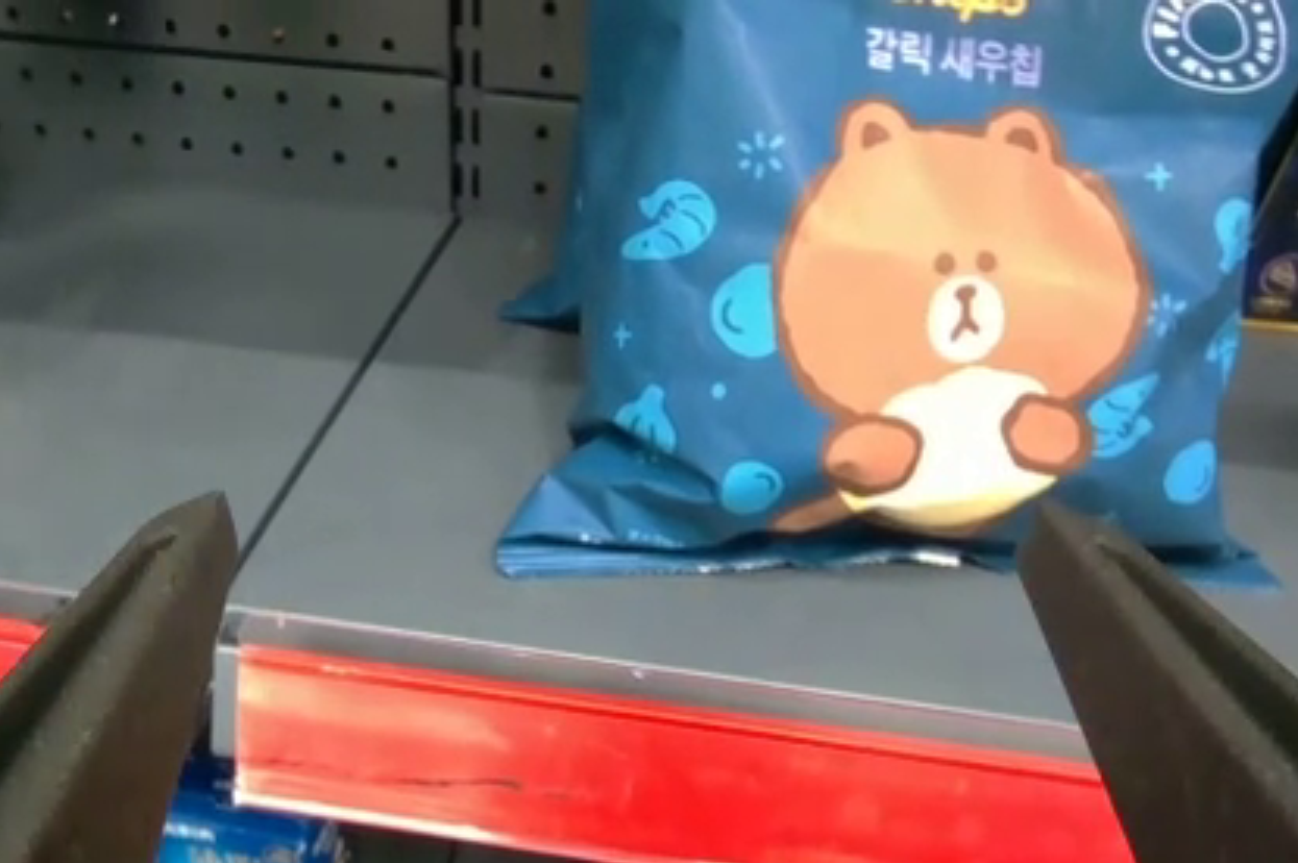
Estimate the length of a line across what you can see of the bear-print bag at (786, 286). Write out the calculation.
Actual span: about 20.4 cm
Endpoints: (538, 284), (1236, 290)
Span in pixels = sqrt((1236 - 538)^2 + (290 - 284)^2) = 698 px
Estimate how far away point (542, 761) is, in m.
0.232
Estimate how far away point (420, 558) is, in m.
0.252
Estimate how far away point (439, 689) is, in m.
0.229
